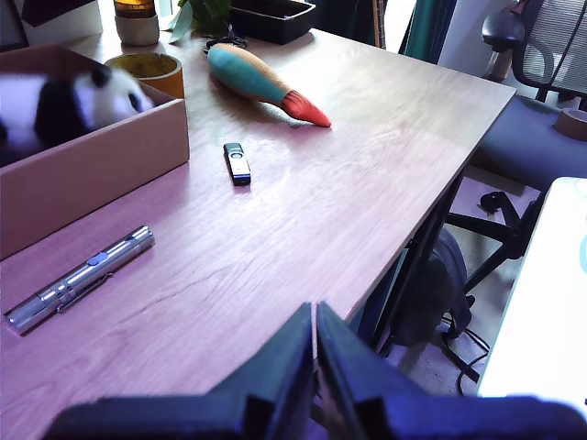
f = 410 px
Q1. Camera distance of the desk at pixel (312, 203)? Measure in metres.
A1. Its depth is about 0.400 metres.

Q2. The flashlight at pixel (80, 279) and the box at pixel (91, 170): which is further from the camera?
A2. The box, I'd say.

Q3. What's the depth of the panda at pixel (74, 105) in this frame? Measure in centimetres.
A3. That's 36.5 centimetres.

